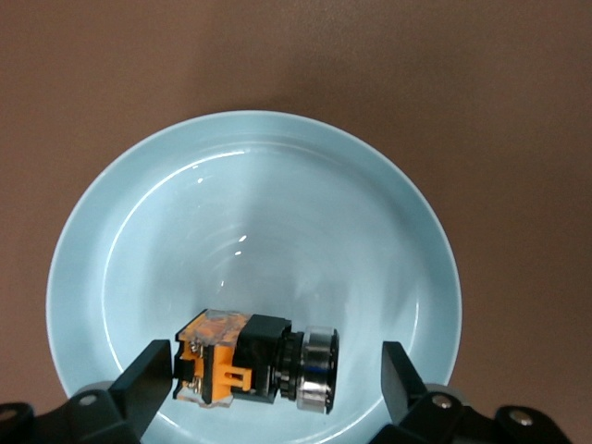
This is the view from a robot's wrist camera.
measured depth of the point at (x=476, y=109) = 17.0 cm
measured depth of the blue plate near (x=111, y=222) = 16.5 cm
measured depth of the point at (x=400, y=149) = 17.2 cm
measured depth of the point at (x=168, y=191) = 16.8 cm
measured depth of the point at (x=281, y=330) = 15.7 cm
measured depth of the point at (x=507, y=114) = 17.0 cm
